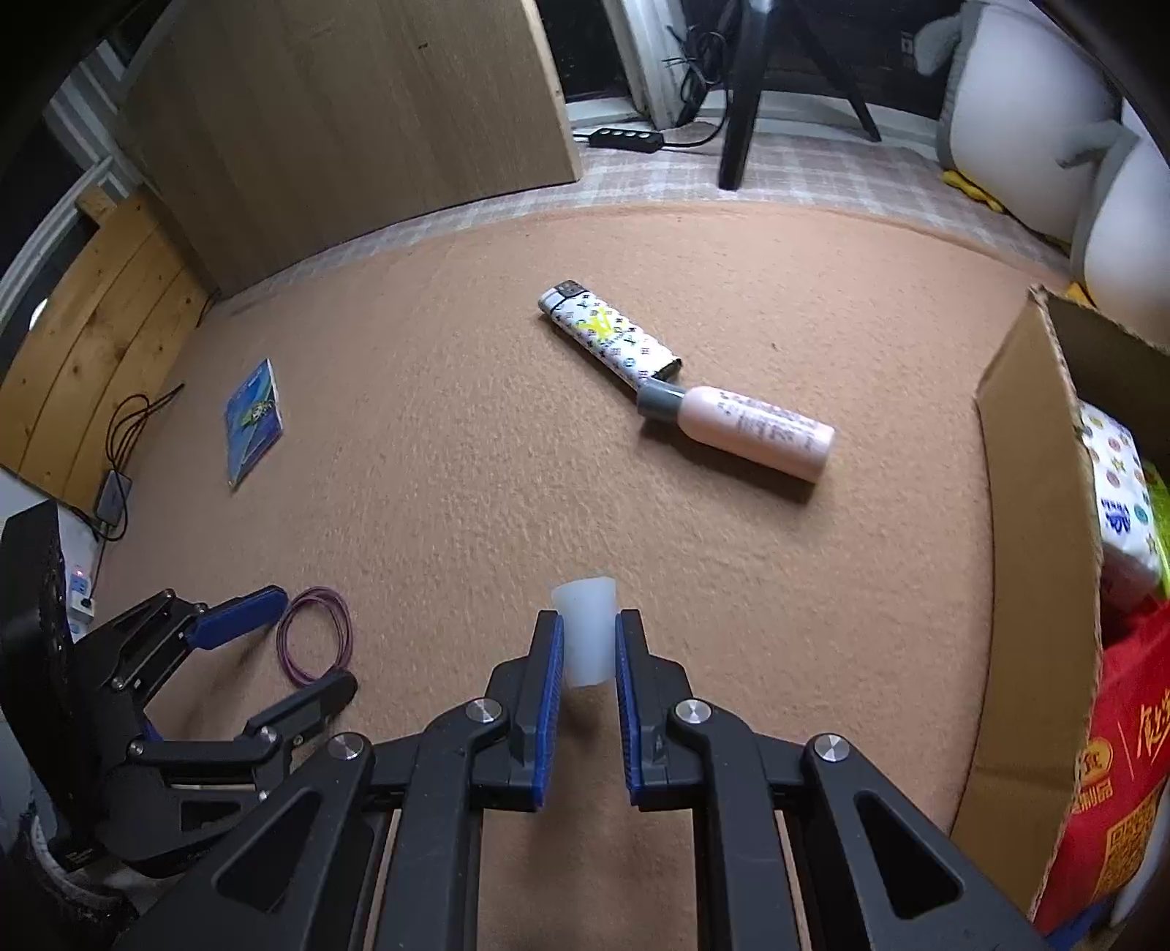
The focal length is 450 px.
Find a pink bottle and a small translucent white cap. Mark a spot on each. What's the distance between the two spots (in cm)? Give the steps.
Pink bottle: at (754, 432), depth ≈ 14.3 cm
Small translucent white cap: at (583, 622), depth ≈ 11.9 cm
Gap across the image ≈ 8.0 cm
Depth gap = 14.3 - 11.9 = 2.4 cm
Total distance = √(gap across the image² + depth gap²) = √(8.0² + 2.4²) = 8.4 cm
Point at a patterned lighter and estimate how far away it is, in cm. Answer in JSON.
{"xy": [611, 337], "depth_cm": 18.2}
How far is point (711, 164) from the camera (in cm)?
24.7
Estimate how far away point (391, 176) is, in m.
0.286
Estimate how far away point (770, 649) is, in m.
0.131
